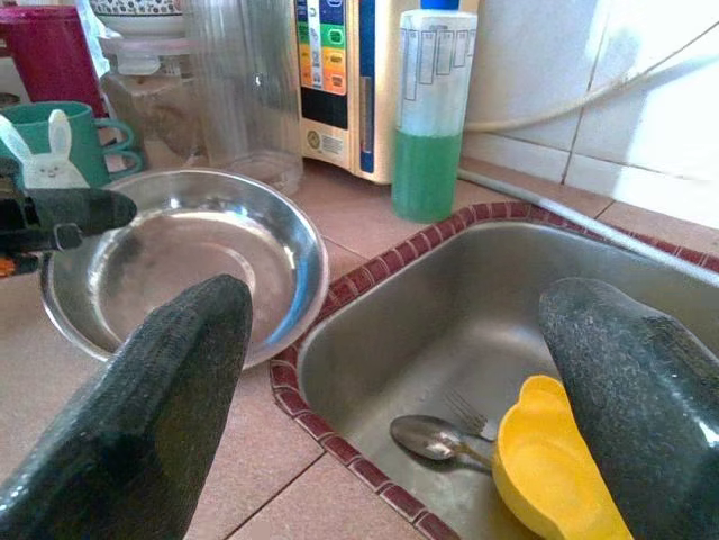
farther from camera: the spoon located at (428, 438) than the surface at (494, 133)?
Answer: no
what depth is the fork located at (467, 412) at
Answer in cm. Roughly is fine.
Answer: roughly 44 cm
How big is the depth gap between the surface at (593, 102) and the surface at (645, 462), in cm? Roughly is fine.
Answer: roughly 39 cm
